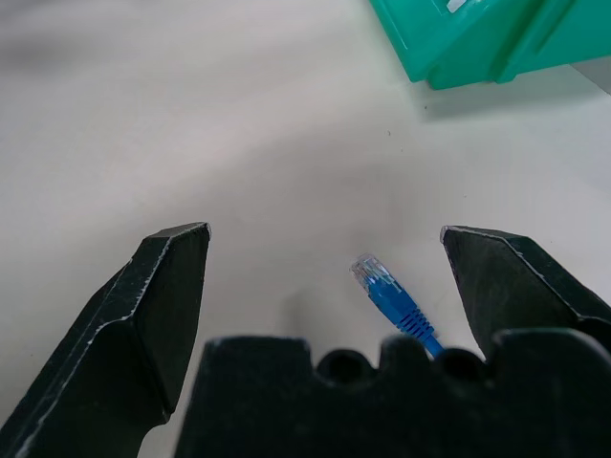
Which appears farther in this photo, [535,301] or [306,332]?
[306,332]

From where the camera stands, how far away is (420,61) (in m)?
0.17

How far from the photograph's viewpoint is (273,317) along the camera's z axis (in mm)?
144

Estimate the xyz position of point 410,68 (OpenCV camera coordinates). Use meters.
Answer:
(0.047, -0.072, 0.170)

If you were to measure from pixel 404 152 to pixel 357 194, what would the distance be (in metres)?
0.03

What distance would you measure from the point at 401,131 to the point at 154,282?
155mm

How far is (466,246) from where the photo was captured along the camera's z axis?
9.2 centimetres

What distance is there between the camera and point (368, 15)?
229mm

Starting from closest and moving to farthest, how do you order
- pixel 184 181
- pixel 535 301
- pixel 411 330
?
pixel 535 301 → pixel 411 330 → pixel 184 181

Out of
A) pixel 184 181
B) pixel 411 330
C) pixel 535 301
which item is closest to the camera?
pixel 535 301

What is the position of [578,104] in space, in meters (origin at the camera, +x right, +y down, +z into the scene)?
(0.136, -0.062, 0.190)

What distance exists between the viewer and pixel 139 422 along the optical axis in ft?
0.21

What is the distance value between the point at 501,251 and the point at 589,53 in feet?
0.56

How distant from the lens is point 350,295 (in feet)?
0.49

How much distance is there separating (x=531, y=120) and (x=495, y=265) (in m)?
0.14

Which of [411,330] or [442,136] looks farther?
[442,136]

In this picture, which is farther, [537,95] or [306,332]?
[537,95]

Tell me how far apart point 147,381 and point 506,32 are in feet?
0.59

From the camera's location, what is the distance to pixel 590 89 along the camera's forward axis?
19.3 centimetres

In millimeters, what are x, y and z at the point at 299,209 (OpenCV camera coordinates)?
(-3, -9, 167)

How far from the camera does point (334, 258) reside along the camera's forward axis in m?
0.16

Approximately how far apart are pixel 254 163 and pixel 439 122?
94mm

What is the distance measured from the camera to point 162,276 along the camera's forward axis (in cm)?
6.8
